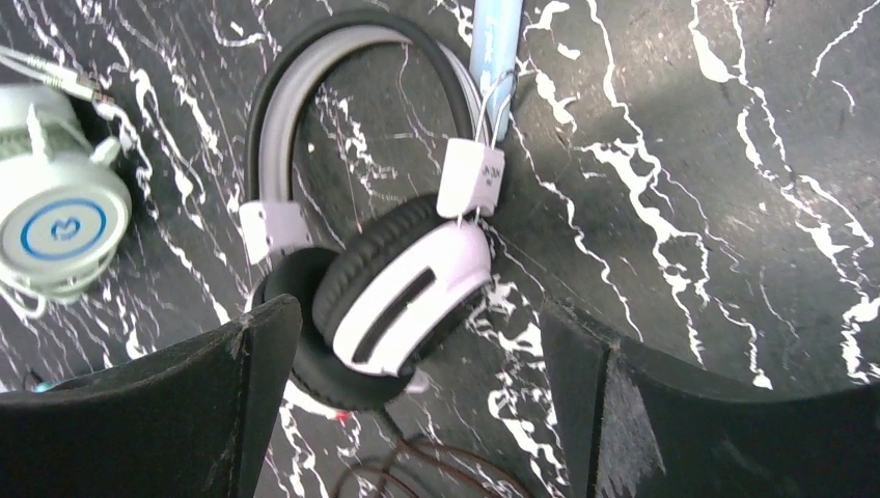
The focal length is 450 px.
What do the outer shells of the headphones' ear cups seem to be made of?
They seem to be made of hard, glossy plastic.
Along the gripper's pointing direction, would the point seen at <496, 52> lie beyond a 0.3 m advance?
Nope.
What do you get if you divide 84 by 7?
You get 12
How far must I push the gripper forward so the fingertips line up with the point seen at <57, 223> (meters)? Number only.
0.136
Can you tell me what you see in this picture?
A pair of white and black headphones lies between two dark gripper fingers on a black surface with white marble-like veins, with a pale round object bearing a blue ring on the left and a light blue object at the top.
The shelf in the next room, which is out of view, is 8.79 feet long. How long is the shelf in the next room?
8.79 feet
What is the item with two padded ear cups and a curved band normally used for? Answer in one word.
Listening
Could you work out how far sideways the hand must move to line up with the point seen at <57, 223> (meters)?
0.257 to the left
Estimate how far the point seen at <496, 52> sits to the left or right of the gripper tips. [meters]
0.038 to the right
